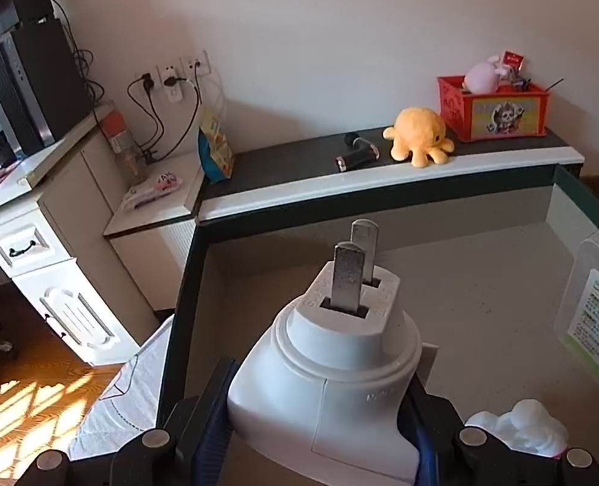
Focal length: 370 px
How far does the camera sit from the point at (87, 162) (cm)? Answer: Roughly 94.7 cm from the viewpoint.
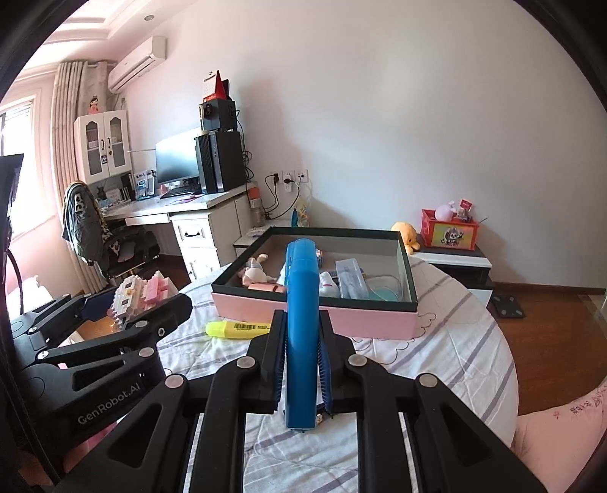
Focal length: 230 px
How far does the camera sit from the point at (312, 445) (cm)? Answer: Roughly 16.0 cm from the viewpoint.
